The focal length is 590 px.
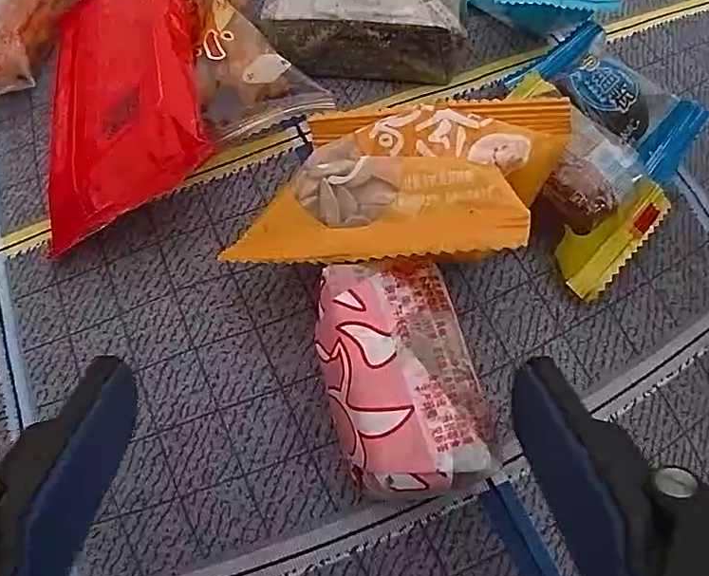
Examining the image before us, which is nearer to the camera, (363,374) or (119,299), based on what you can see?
(363,374)

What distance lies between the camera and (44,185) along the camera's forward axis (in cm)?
16.6

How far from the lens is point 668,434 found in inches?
5.27

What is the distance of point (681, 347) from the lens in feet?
0.472

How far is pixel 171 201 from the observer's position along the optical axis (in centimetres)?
16.4

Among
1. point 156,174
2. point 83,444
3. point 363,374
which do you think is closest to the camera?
point 83,444

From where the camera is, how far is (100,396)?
0.304 feet

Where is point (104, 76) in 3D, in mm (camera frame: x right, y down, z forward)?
(-75, -62, 156)

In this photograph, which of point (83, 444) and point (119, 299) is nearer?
point (83, 444)

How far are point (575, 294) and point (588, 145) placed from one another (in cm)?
4.0

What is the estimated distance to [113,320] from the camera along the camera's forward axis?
148mm

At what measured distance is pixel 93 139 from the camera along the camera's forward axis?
0.148m

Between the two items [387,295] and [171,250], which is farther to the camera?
[171,250]

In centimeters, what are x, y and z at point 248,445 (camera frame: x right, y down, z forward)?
(-2.5, 3.8, 13.5)

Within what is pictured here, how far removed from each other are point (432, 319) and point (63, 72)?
0.147 meters

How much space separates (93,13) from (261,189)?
0.092m

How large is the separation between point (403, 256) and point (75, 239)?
91mm

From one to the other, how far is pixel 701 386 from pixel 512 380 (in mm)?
56

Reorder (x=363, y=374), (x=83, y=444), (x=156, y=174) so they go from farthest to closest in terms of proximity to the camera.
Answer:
(x=156, y=174) > (x=363, y=374) > (x=83, y=444)

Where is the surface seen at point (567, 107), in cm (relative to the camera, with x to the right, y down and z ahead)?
(5.3, -4.3, 13.3)

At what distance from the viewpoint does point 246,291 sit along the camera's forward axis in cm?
15.1

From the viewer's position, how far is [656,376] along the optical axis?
0.141m

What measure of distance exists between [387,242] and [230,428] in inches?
2.31
